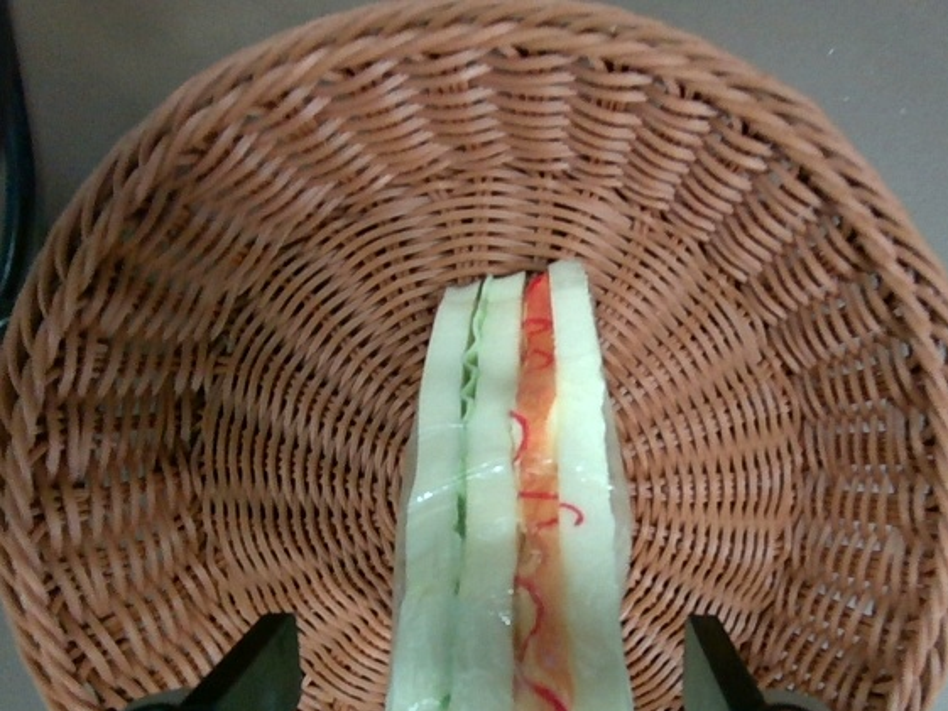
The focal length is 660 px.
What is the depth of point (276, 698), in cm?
13.6
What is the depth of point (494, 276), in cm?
21.4
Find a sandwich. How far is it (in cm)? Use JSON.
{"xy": [512, 558], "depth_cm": 14.4}
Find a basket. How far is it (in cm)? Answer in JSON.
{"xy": [203, 389], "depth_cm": 22.9}
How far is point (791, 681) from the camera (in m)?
0.23
